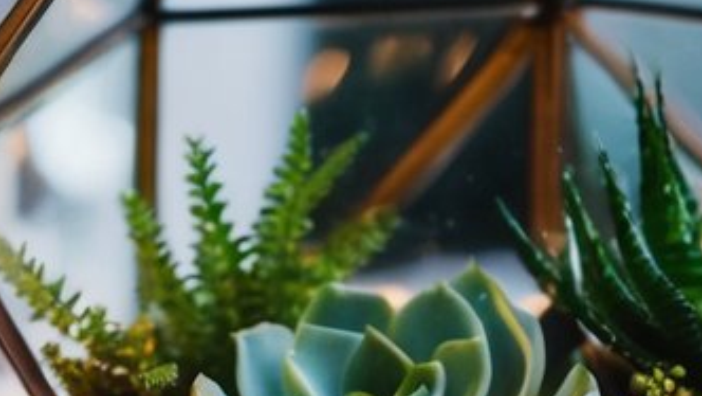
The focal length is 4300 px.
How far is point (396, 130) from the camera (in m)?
0.97
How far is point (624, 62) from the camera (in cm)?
96.1
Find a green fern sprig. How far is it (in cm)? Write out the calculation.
Location: (191, 286)
Edge pixels: (47, 365), (362, 147)
Span in pixels = √((362 - 47)² + (365 - 147)²) = 383 px
Physical span ≈ 7.5 cm
Distance = focal length · physical span / span in pixels = 4300 · 7.5 / 383 = 84.2 cm
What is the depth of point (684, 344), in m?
0.83
